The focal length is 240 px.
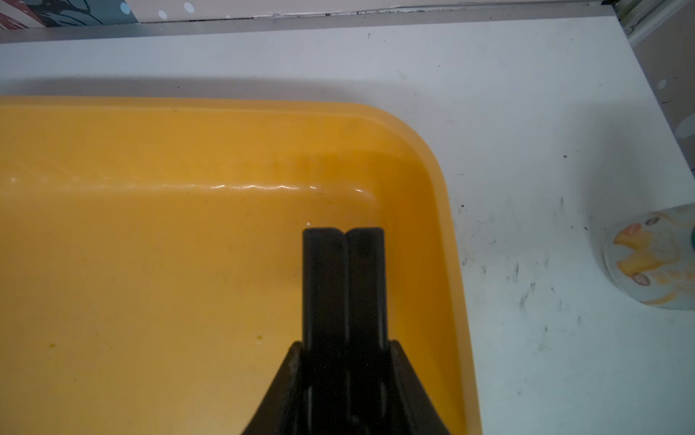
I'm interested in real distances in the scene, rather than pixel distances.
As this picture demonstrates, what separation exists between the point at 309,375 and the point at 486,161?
0.214 metres

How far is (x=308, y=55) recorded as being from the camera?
23.1cm

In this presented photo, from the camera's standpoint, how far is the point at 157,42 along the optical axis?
22.5cm

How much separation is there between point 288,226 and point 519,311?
0.609 ft

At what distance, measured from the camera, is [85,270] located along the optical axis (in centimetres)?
16.8

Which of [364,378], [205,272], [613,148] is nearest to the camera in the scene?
[364,378]

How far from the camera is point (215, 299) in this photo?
6.67 inches

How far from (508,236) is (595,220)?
80 millimetres

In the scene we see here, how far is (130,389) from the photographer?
154 millimetres

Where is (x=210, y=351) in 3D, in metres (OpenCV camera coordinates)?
(-0.090, 0.084, 0.162)

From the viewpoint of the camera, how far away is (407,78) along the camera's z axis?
0.232 meters

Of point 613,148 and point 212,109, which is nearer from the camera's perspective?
point 212,109

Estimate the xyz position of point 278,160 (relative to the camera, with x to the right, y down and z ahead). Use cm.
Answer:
(-4.7, -3.6, 17.1)

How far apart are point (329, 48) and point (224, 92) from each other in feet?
0.345

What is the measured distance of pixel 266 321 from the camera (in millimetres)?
168

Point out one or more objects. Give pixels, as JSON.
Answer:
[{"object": "yellow box", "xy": [432, 158]}]

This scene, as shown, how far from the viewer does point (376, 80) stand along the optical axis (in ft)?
0.751

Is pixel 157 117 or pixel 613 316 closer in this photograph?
pixel 157 117
